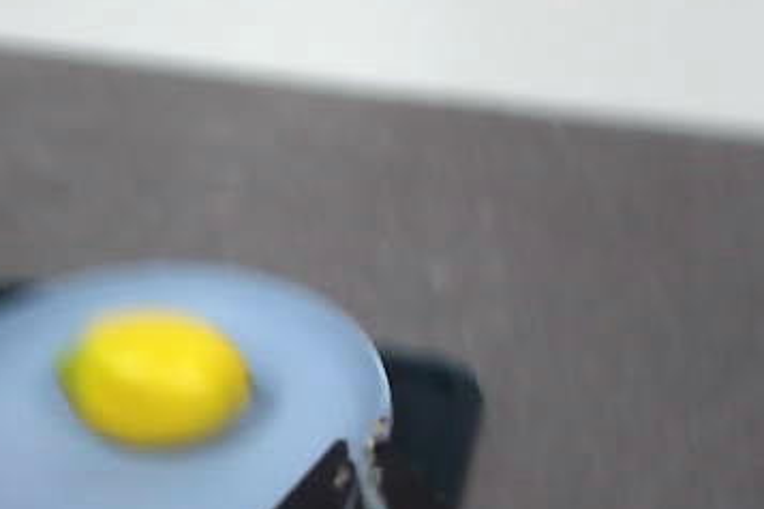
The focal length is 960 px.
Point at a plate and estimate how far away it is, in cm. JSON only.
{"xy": [31, 490], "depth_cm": 38.5}
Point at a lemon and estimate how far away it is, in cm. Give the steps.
Pixel: (150, 377)
Edge pixels: (58, 378), (247, 378)
Apparent size = 247 - 58 = 189 px
True size ~ 7.5 cm
Depth = focal length * true size / apparent size = 960 * 7.5 / 189 = 38.1 cm
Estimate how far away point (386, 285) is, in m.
0.537
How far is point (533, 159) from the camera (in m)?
0.680
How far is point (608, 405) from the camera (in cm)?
45.8
